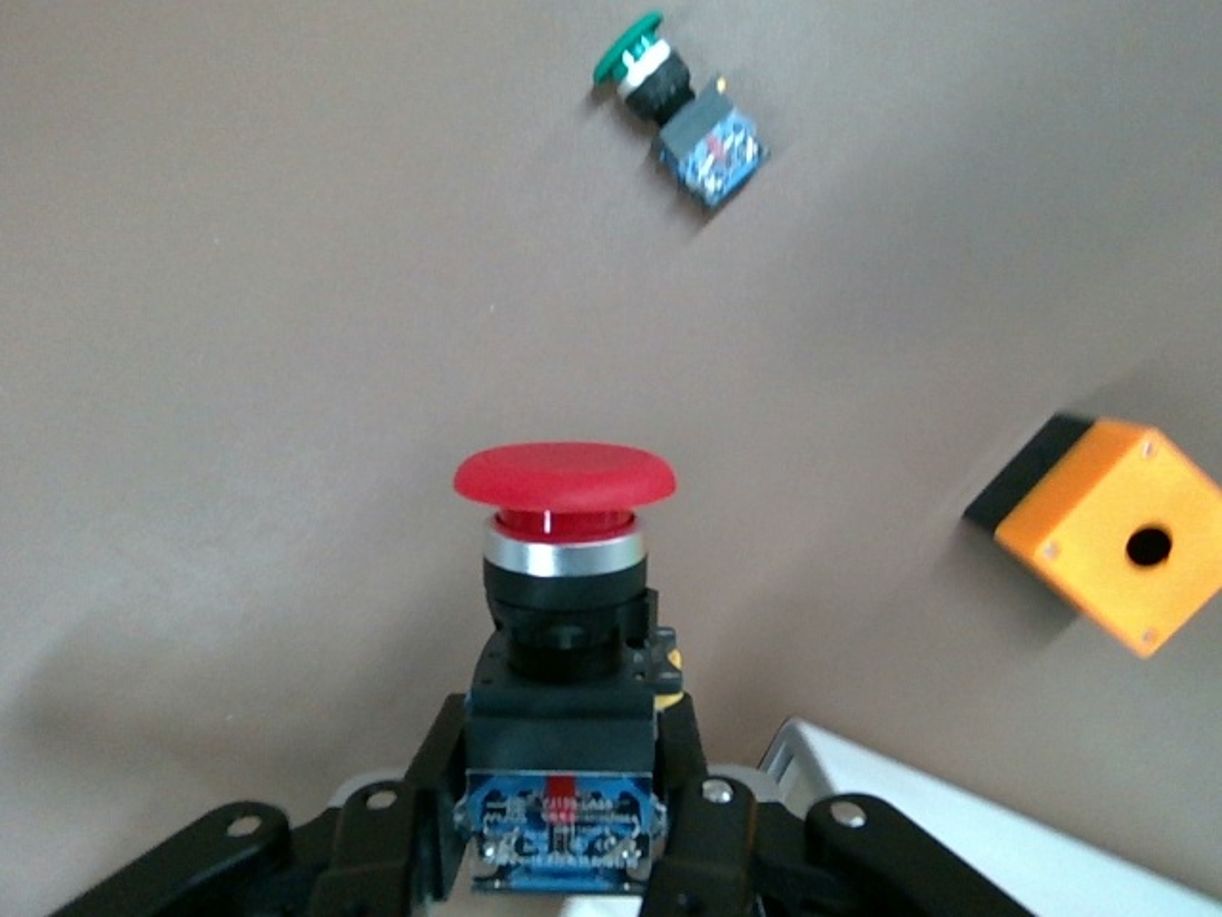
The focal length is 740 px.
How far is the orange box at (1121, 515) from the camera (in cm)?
30.9
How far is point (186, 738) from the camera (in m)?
0.389
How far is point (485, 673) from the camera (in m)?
0.136
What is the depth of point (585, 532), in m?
0.132
